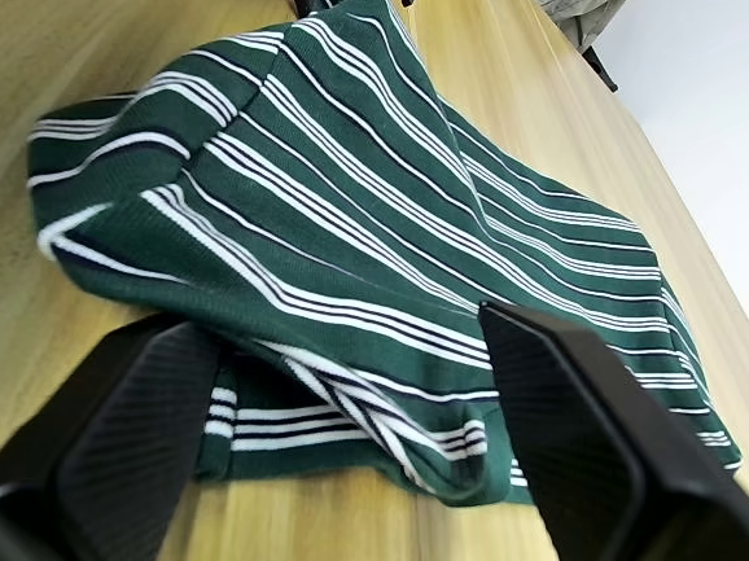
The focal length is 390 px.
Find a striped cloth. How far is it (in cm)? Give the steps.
Location: (287, 194)
Endpoints: (243, 33), (467, 504)
Size in the image = √((467 − 243)² + (504 − 33)²) = 522 px
True size ≈ 16.3 cm
Depth = focal length × true size / size in the image = 390 × 16.3 / 522 = 12.2 cm
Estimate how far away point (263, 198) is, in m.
0.119
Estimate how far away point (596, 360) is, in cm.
6.6
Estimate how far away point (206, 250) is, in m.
0.092
